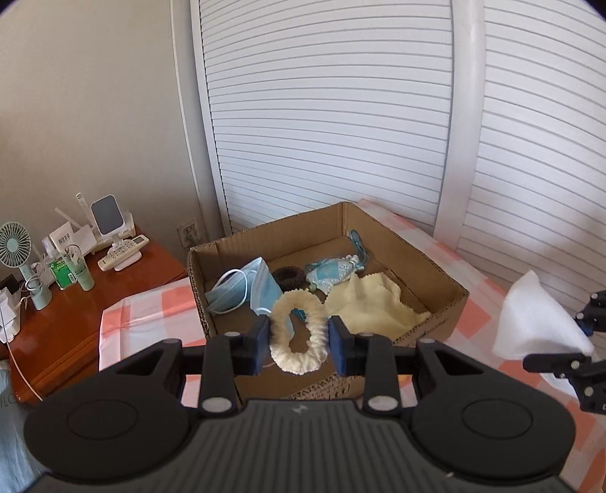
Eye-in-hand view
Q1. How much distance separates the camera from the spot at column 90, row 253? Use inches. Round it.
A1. 23 in

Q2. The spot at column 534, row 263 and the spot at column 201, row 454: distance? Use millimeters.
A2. 527 mm

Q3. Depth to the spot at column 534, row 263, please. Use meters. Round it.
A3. 0.36 m

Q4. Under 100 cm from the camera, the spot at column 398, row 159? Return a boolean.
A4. True

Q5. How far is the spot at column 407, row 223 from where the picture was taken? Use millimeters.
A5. 504 mm

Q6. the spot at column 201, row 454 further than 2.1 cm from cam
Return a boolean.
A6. True

